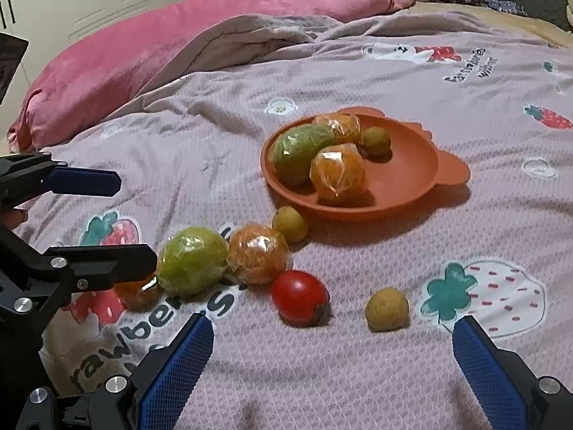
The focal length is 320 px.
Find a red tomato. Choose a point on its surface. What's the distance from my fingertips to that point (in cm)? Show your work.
Where the fingertips would meet: pixel (334, 320), depth ~ 12.9 cm
Red tomato: pixel (300, 297), depth ~ 16.7 cm
Ahead = object depth - fingertip depth = 16.7 - 12.9 = 3.8 cm
Right of the fingertips ~ -1.8 cm
Down from the fingertips ~ -0.2 cm
Total distance = sqrt(ahead**2 + right**2 + down**2) = sqrt(3.8**2 + (-1.8)**2 + (-0.2)**2) = 4.2 cm
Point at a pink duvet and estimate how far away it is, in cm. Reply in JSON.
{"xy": [100, 72], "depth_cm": 35.2}
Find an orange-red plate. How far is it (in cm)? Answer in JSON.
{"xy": [417, 167], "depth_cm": 23.7}
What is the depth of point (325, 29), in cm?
55.4
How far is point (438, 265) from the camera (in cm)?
17.9
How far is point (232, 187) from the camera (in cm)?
24.3
